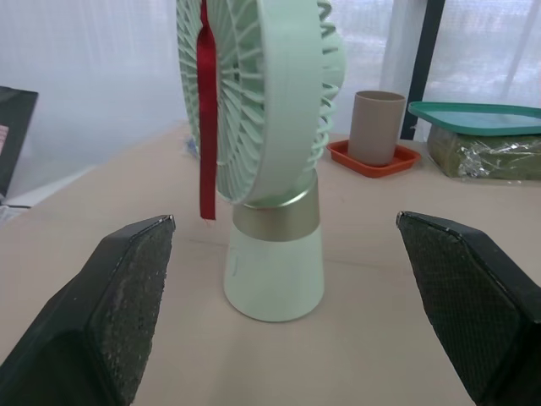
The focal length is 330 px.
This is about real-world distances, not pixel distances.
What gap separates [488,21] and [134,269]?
35.38 inches

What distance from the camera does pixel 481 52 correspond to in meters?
0.727

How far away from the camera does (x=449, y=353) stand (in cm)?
7.7

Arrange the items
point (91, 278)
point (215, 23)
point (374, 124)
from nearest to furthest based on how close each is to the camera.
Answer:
point (91, 278), point (215, 23), point (374, 124)

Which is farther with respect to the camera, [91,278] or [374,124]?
[374,124]

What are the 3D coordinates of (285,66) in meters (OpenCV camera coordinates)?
(0.005, -0.047, 0.112)

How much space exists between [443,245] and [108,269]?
0.075 m

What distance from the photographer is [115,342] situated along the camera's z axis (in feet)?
0.204

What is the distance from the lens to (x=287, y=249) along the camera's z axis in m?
0.217

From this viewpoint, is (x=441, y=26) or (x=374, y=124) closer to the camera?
(x=374, y=124)

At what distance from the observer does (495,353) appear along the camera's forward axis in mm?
63

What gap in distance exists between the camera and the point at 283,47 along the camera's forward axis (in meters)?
0.110

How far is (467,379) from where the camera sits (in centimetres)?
7.0

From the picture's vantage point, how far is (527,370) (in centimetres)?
5.7

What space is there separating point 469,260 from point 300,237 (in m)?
0.149

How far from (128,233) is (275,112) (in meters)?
0.068

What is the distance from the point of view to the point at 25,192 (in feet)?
2.110

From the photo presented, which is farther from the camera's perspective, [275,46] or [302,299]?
[302,299]

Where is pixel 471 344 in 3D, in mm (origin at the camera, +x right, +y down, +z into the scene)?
(42, 30, 69)

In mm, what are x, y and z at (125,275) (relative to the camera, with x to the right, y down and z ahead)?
(-30, 15, 67)

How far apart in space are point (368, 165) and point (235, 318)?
0.328m

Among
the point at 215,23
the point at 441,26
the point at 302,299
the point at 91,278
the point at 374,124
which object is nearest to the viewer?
the point at 91,278

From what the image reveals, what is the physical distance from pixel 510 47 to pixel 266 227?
81.3cm
